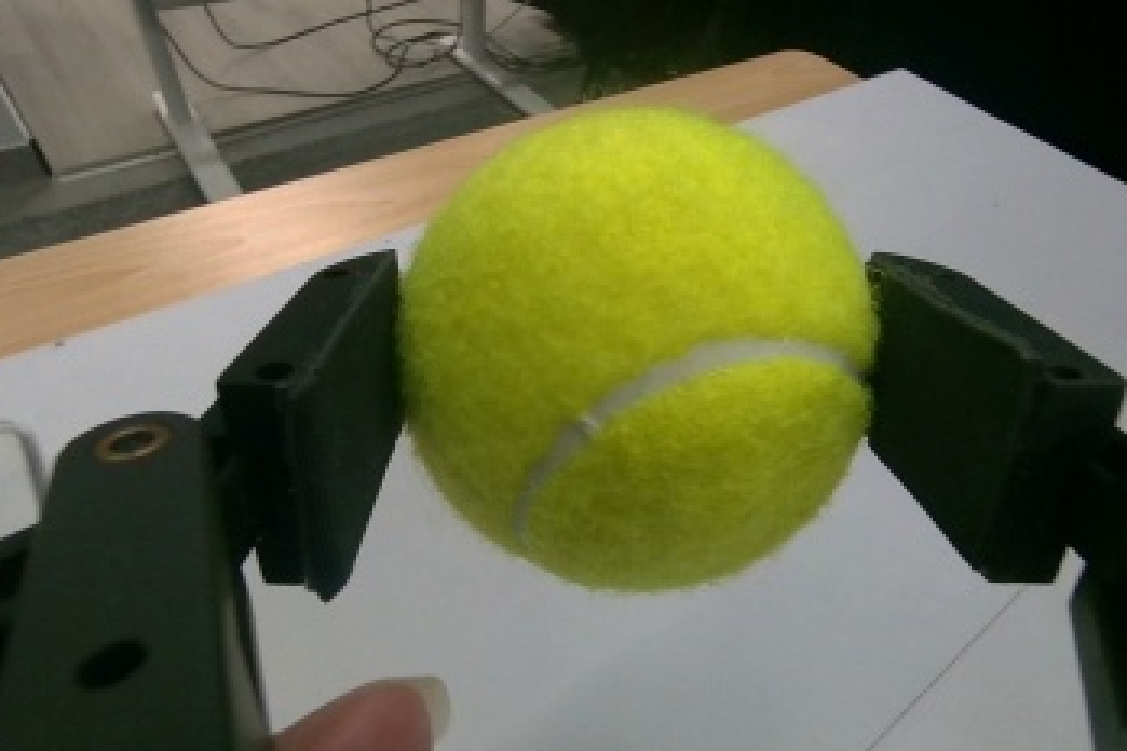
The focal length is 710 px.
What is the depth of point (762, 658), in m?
0.226
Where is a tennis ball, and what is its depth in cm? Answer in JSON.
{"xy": [639, 322], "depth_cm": 6.6}
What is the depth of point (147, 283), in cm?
35.1
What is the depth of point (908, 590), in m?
0.248
